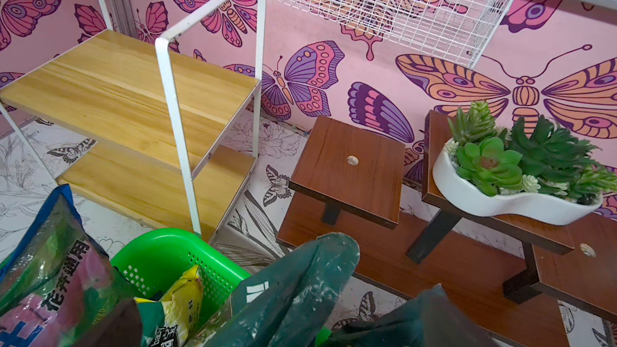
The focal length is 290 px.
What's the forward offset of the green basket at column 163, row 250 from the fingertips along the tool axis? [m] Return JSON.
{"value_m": 0.24}
